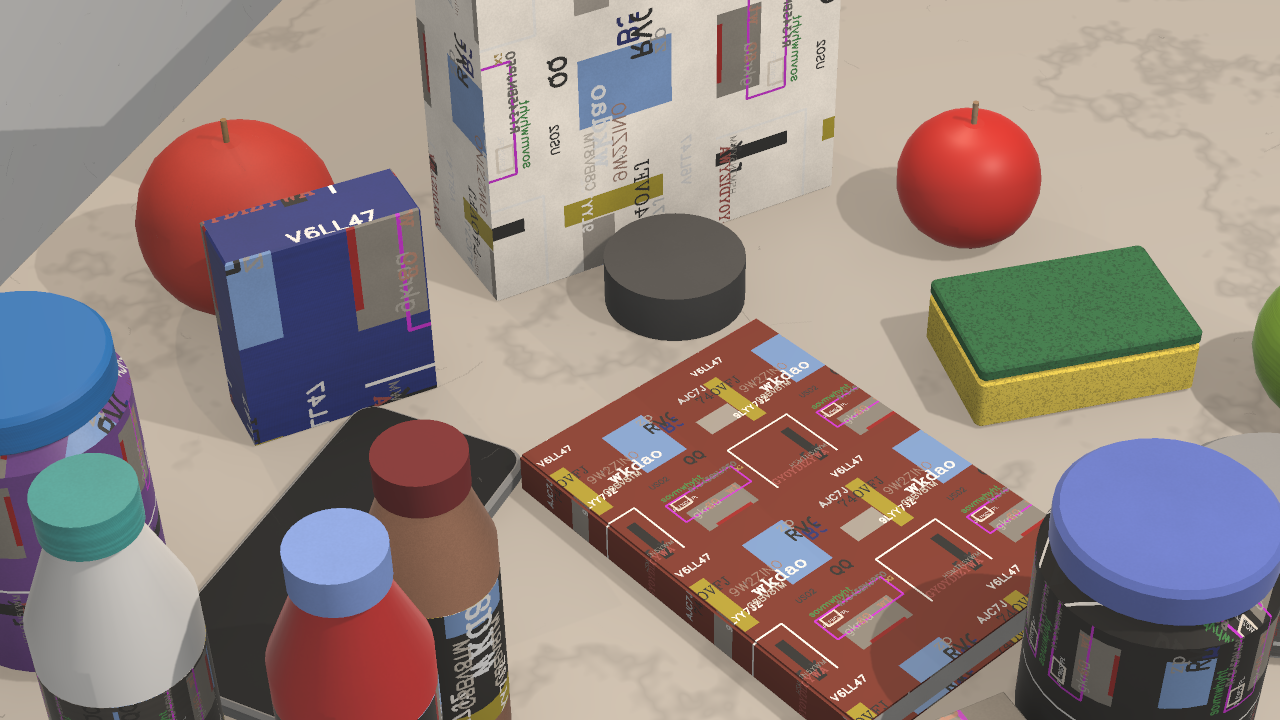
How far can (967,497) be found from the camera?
79.7 cm

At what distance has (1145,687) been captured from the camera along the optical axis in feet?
2.201

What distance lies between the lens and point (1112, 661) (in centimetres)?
67.0

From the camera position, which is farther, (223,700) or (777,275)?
(777,275)

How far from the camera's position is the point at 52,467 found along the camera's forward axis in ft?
2.018

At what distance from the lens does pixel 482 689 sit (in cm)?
70.8

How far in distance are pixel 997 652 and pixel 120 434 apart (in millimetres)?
304

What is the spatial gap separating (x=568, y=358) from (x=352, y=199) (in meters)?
0.118

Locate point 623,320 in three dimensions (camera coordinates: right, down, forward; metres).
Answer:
(-0.007, -0.016, 0.898)

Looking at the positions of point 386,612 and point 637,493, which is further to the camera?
point 637,493

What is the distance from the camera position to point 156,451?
847 mm

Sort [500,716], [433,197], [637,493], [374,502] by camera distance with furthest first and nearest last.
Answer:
[433,197] → [637,493] → [500,716] → [374,502]

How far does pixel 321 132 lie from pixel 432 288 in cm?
13.1

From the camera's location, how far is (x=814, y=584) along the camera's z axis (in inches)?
30.11

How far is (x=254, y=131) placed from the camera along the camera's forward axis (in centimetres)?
88.1

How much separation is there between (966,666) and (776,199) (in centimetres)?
27.7

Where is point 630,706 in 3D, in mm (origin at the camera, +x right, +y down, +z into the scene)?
(-3, 117, 746)
